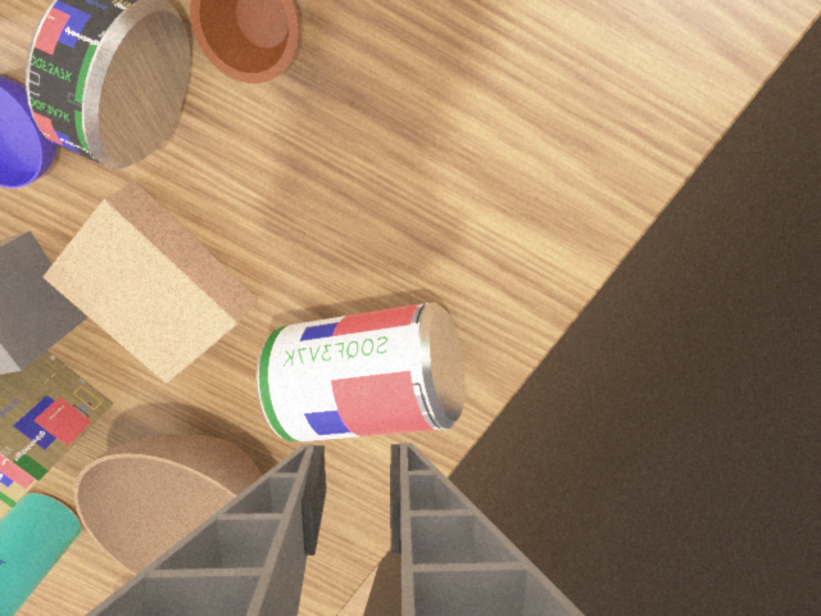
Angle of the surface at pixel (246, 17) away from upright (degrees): 90 deg
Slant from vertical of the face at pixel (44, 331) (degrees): 0 deg
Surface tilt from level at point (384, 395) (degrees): 14 deg
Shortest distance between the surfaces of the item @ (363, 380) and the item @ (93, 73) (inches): 4.8 inches
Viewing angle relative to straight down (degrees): 34 deg
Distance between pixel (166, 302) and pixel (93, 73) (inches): 6.2 inches
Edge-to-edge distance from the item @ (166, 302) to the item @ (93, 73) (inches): 1.5 inches
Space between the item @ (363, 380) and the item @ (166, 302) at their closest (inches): 0.9 inches
